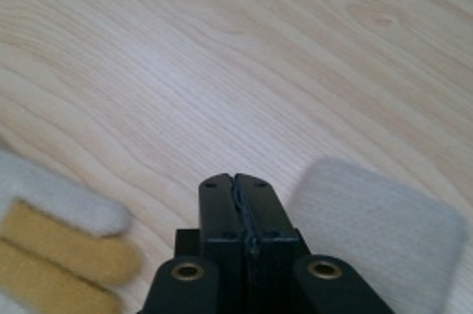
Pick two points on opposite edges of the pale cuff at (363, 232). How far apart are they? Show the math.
True span ≈ 7.9 cm
Edges: (292, 197), (454, 278)
Apparent span = sqrt((454 - 292)^2 + (278 - 197)^2) = 181 px
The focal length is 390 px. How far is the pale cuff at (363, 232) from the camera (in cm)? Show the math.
Distance = focal length * true span / apparent span = 390 * 7.9 / 181 = 17.0 cm
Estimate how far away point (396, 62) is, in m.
0.22
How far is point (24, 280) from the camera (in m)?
0.17
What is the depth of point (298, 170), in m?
0.20
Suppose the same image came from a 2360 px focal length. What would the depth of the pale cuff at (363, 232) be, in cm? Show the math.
Distance = focal length * true span / apparent span = 2360 * 7.9 / 181 = 103.0 cm
